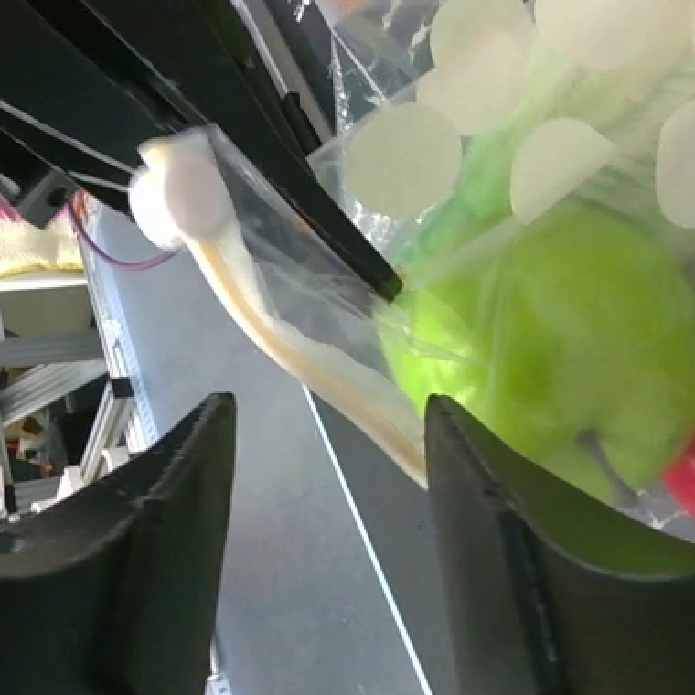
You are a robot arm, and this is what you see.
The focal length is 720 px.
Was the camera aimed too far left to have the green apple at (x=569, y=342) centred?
Yes

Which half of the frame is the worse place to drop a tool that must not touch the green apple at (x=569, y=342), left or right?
Right

